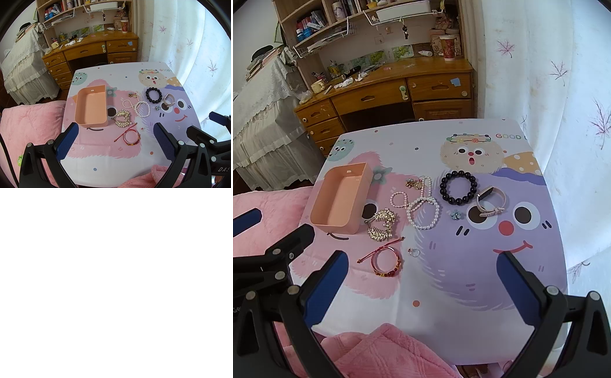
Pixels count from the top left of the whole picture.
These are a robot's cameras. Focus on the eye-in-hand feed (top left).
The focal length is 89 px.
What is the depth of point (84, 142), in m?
0.301
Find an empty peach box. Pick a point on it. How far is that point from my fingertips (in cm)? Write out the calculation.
Where the fingertips would meet: at (114, 121), depth ≈ 13.1 cm
Empty peach box: at (91, 105), depth ≈ 39.1 cm
Forward = object depth − fingertip depth = 39.1 − 13.1 = 26.0 cm
Right of the fingertips ≈ -10.4 cm
Down from the fingertips ≈ 0.0 cm
Total distance = √(forward² + right² + down²) = √(26.0² + (-10.4)² + 0.0²) = 28.0 cm
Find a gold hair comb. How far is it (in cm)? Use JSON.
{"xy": [123, 118], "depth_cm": 34.7}
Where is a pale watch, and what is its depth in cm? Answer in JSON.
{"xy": [168, 100], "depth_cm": 37.8}
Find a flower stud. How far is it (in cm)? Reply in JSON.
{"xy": [157, 107], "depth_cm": 35.4}
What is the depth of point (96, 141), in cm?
30.1
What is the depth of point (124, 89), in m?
0.432
